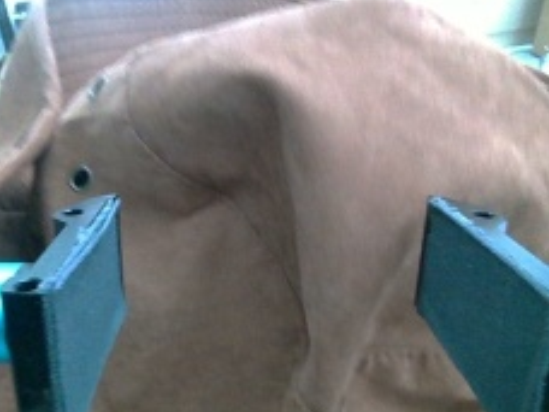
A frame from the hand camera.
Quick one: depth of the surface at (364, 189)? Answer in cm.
Looks like 12.9cm.

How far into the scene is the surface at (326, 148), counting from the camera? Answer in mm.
About 144mm.

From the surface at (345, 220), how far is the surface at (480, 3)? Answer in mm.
They're about 3232mm apart.

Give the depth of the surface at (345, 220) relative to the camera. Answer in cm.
Its depth is about 12.8cm.

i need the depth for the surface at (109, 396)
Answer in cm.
Maybe 16.0cm.

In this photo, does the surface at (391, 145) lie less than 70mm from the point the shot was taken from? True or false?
False

